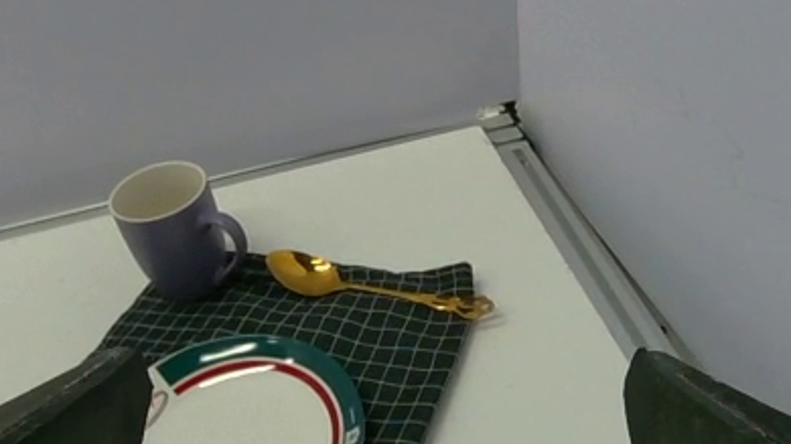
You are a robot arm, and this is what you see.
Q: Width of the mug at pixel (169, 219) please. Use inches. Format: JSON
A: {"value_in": 3.3}
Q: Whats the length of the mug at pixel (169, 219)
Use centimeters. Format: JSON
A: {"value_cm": 11.8}
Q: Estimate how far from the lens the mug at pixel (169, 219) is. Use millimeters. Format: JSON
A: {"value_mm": 623}
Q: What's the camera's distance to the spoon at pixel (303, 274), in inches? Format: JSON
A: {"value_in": 26.5}
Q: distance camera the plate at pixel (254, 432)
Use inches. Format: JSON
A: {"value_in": 22.3}
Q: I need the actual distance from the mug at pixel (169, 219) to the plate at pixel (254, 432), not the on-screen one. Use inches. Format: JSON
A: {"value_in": 7.1}
